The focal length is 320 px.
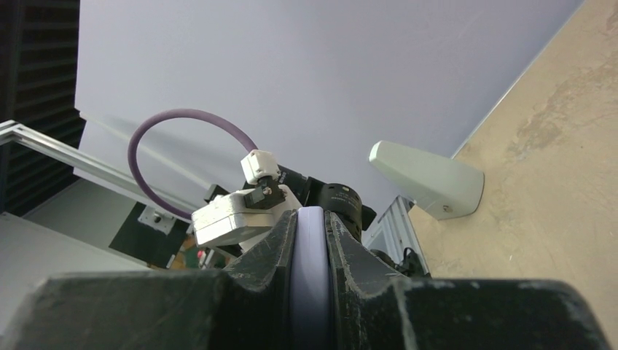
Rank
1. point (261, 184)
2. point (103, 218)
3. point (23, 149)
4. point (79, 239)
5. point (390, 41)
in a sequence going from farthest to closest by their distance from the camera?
point (103, 218) → point (79, 239) → point (23, 149) → point (390, 41) → point (261, 184)

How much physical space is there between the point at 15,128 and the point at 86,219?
9.190 ft

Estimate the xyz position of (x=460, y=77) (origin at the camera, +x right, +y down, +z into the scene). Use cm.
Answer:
(30.7, -21.4, 66.3)

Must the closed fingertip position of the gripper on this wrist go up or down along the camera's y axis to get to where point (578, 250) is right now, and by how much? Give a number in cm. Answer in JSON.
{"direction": "down", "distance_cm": 5.8}

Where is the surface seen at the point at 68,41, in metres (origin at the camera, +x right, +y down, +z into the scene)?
(-1.926, -1.077, 2.437)

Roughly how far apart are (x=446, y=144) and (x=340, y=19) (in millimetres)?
368

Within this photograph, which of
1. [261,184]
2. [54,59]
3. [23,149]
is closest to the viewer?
[261,184]

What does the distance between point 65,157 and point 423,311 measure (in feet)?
3.155

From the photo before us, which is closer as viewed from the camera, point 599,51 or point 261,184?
point 261,184

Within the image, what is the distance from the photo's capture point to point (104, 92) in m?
0.850

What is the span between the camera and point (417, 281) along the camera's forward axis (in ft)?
0.111

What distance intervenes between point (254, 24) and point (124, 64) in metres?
0.371

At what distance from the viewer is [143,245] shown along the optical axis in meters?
1.162

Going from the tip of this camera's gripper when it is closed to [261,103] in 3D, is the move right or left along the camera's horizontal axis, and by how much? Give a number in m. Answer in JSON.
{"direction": "left", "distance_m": 0.129}

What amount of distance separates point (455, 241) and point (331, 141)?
1.211 feet

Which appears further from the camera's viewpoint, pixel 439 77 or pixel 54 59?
pixel 54 59

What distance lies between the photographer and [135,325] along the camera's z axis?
3.1cm

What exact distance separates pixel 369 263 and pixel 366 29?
649 mm

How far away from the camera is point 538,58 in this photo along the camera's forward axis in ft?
1.904

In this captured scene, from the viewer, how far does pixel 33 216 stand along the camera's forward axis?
9.513ft

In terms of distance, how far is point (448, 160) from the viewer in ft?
1.852

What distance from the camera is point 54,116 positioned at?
2670 millimetres

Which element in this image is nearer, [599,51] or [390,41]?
[599,51]

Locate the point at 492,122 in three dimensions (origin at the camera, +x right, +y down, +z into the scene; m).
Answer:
(0.350, -0.111, 0.620)

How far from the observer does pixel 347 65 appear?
68.3 centimetres

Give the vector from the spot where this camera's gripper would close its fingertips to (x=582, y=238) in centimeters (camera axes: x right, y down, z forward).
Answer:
(32.0, 4.4, 22.3)

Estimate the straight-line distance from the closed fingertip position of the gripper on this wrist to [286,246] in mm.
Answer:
50
